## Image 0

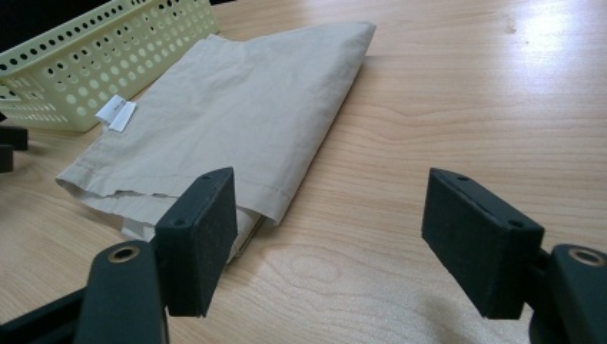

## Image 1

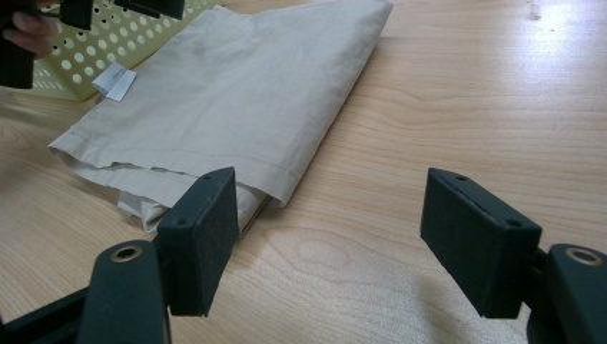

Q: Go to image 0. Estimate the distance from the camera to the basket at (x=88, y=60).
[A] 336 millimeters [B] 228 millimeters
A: [A] 336 millimeters
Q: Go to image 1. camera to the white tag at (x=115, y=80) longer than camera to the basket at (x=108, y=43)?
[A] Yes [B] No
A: [B] No
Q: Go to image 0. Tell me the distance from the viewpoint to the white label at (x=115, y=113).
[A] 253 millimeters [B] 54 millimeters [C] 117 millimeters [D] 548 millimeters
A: [A] 253 millimeters
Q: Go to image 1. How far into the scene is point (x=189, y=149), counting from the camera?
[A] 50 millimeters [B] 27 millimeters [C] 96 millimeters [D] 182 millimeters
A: [D] 182 millimeters
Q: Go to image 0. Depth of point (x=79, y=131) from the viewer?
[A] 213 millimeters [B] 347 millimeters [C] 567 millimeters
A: [B] 347 millimeters
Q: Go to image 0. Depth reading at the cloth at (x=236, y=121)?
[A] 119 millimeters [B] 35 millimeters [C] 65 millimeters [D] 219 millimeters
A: [D] 219 millimeters
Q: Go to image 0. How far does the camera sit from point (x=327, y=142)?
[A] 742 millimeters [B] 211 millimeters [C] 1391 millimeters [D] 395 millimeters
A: [B] 211 millimeters
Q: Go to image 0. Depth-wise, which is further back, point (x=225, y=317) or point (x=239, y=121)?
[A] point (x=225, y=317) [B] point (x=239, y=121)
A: [B] point (x=239, y=121)
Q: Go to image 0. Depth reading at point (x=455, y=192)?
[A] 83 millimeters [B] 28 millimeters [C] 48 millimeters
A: [A] 83 millimeters
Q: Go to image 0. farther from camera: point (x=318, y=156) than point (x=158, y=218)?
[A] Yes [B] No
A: [A] Yes
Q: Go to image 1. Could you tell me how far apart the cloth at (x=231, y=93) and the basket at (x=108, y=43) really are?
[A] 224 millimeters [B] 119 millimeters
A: [A] 224 millimeters
